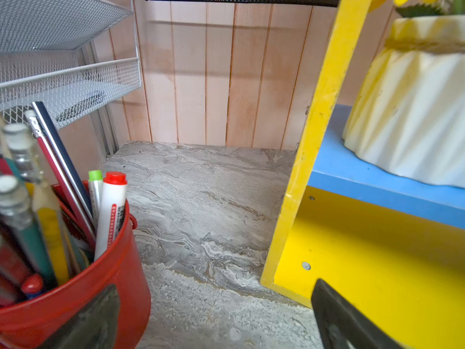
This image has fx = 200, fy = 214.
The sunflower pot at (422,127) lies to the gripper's right.
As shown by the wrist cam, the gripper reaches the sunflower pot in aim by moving up.
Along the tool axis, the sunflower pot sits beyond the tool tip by 5 cm.
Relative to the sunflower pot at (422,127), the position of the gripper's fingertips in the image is lower.
